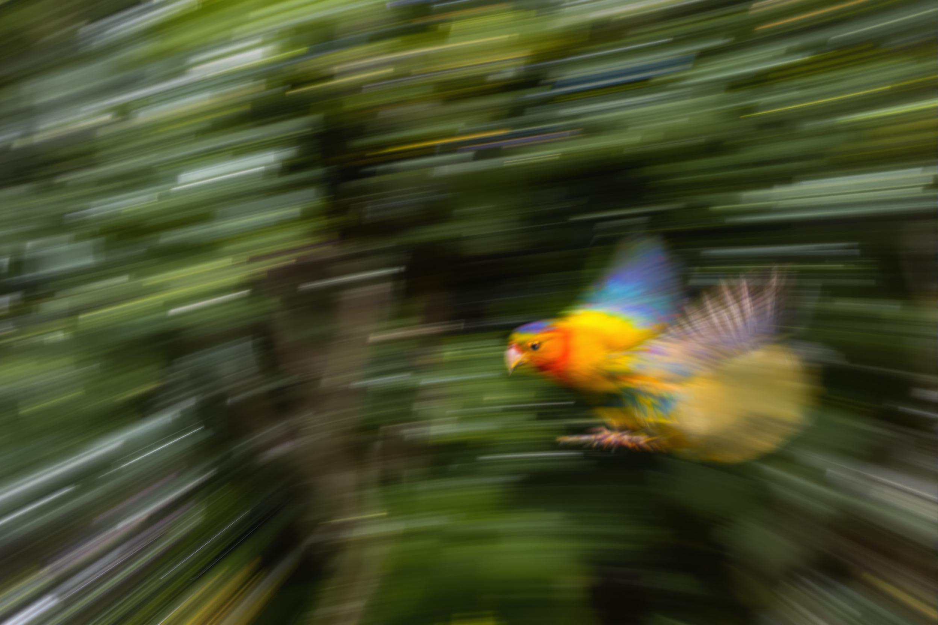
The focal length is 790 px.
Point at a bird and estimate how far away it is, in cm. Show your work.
Pixel: (673, 360)
Endpoints: (516, 329), (811, 394)
Size in pixels = sqrt((811 - 516)^2 + (394 - 329)^2) = 302 px
Real size ≈ 17.0 cm
Distance = focal length * real size / size in pixels = 790 * 17.0 / 302 = 44.5 cm
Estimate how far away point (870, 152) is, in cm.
42.7
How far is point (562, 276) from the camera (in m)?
0.480
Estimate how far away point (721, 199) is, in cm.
44.9
